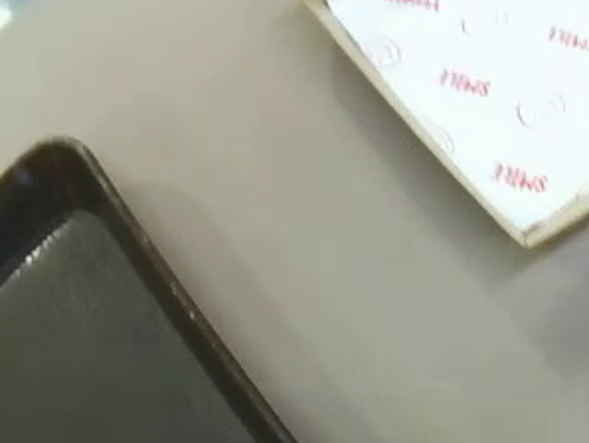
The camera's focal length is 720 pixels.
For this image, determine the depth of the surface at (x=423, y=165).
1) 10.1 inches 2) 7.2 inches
1

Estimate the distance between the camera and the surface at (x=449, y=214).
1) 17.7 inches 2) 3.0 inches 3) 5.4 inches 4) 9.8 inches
4

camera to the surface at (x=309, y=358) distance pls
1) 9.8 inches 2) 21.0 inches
1

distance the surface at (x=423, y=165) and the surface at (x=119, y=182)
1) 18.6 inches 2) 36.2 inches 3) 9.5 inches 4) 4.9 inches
4

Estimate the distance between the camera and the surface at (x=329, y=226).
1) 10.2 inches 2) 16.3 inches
1

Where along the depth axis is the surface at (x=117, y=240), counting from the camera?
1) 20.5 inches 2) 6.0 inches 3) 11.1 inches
3

